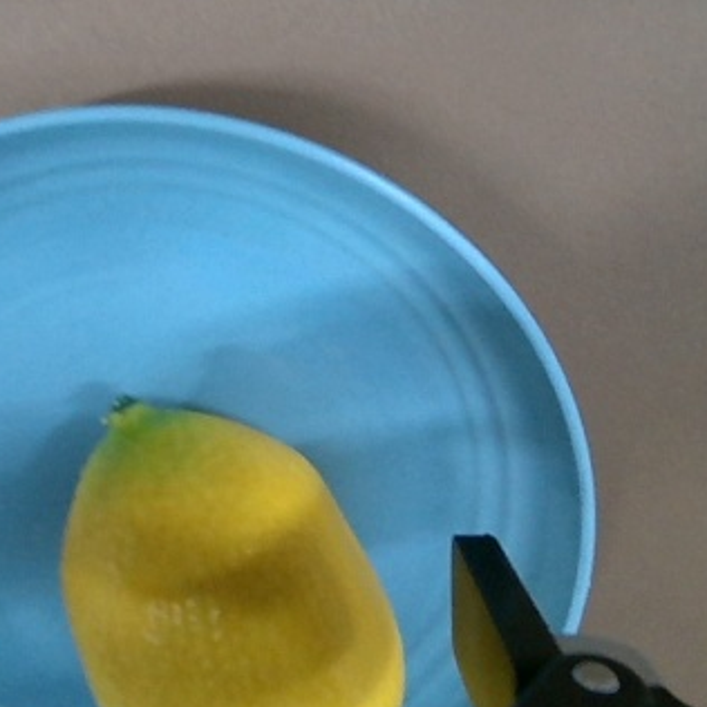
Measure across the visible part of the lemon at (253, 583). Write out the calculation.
Actual span ≈ 6.4 cm
Edge pixels: (61, 583), (379, 583)
Span in the image = 379 − 61 = 318 px
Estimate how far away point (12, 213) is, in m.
0.184
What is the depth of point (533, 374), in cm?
18.2
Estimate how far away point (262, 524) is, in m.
0.161
